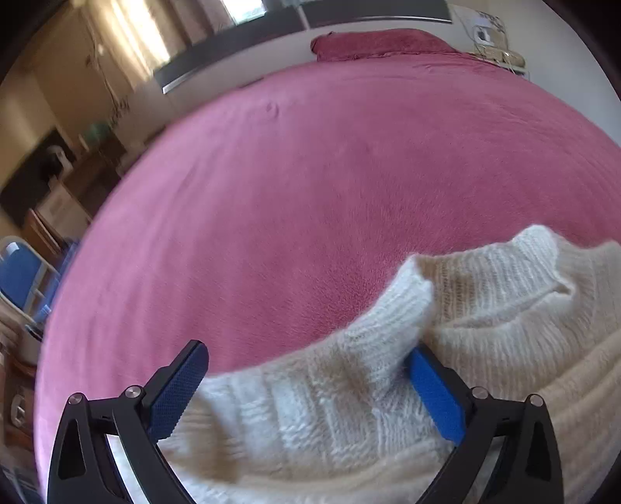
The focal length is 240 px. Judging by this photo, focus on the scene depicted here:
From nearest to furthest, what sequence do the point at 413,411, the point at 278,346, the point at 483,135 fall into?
1. the point at 413,411
2. the point at 278,346
3. the point at 483,135

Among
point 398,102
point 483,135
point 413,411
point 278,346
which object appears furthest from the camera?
point 398,102

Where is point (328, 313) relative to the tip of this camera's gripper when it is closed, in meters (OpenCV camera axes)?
(0.013, -0.014, -0.013)

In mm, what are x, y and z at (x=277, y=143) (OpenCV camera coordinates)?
(-30, -155, 257)

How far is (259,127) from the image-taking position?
32.1 centimetres

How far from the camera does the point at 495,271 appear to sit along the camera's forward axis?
91mm

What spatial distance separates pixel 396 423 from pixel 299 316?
0.07 m

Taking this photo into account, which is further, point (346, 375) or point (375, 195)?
point (375, 195)

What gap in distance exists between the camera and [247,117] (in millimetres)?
389

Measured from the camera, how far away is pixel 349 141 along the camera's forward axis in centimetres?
21.2

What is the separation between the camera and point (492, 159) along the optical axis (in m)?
0.14

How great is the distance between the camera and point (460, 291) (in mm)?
95

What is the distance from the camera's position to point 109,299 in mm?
191

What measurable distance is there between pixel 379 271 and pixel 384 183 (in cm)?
7.8

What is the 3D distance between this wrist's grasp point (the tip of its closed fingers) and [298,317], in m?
0.01

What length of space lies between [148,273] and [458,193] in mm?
265

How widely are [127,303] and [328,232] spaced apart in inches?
7.41

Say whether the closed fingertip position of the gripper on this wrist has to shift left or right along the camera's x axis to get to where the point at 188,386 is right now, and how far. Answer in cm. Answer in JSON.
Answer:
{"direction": "left", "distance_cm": 4.6}

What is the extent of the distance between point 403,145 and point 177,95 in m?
1.41

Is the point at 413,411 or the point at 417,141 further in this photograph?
the point at 417,141

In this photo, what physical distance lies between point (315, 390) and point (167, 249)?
0.19 m

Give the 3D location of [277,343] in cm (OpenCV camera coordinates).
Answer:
(-1.3, 3.7, 11.6)

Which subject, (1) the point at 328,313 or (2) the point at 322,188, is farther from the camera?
(2) the point at 322,188

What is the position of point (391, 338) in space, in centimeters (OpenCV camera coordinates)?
(3.5, 2.6, 8.7)

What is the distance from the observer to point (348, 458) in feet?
0.25

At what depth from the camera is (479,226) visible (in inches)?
4.57

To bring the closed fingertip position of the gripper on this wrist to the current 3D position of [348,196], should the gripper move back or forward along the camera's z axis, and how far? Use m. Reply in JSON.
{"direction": "forward", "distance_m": 0.032}
